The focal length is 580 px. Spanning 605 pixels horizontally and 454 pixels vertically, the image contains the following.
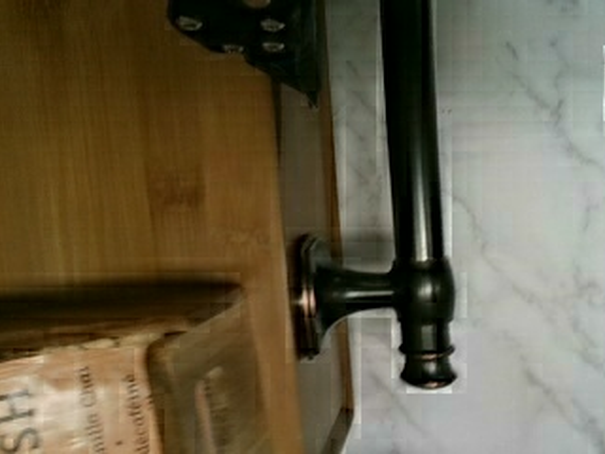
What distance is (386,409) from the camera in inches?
13.29

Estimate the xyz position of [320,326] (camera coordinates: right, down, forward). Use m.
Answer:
(0.008, 0.041, 0.243)

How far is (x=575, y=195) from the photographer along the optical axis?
302 mm

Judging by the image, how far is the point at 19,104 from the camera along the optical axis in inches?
8.94

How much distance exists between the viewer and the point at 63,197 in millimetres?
227

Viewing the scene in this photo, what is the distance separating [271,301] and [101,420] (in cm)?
6.6

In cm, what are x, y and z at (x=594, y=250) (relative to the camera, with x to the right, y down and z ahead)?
(15.6, 1.3, 30.3)

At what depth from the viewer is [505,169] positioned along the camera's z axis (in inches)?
12.18

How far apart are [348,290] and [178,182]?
8.4cm

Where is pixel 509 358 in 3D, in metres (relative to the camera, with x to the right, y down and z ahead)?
(0.115, 0.073, 0.319)

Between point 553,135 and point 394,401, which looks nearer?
point 553,135

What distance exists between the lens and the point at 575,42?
11.61 inches

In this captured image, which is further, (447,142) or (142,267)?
(447,142)

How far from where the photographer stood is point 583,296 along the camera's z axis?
30.6 cm

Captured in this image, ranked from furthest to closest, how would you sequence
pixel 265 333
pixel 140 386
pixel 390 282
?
pixel 390 282, pixel 265 333, pixel 140 386

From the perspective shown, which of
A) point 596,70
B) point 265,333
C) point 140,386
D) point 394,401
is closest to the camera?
point 140,386

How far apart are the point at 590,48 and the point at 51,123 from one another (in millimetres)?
258

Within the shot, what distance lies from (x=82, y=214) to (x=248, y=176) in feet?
0.219

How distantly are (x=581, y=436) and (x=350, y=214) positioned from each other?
177 mm

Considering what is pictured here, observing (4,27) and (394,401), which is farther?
(394,401)

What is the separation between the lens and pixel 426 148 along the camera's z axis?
240mm

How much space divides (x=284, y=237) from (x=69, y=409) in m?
0.086

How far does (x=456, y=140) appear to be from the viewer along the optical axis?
31.4 cm
